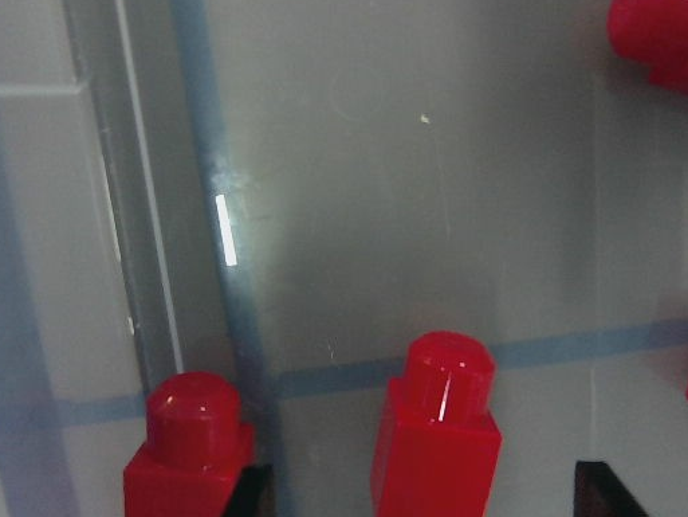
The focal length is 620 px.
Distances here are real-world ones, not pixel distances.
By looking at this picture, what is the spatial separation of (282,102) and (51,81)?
68 mm

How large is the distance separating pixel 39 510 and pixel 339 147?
16.2cm

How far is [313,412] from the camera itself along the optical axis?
0.211m

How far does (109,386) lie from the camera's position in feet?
0.684

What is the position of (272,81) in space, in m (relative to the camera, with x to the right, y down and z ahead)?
(-0.021, -0.053, 0.188)

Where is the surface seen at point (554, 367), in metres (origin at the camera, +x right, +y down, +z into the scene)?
(0.072, 0.037, 0.208)

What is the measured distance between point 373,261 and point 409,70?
60mm

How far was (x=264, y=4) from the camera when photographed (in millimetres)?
183

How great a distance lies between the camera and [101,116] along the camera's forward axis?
19.0 centimetres

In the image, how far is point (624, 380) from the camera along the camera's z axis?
0.209m

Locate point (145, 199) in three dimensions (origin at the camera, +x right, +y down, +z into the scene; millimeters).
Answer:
(-61, -18, 195)

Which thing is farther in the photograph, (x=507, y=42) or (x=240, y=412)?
(x=240, y=412)

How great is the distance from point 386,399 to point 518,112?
99 mm

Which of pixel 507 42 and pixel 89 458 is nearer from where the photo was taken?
pixel 507 42

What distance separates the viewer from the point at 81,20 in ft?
0.604

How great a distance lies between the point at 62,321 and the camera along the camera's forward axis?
8.01 inches

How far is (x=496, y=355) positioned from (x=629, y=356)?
0.150 ft

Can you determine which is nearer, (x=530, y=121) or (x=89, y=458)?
(x=530, y=121)

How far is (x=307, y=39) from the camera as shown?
185 mm

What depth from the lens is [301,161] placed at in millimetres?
193

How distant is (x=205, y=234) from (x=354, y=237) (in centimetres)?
4.7
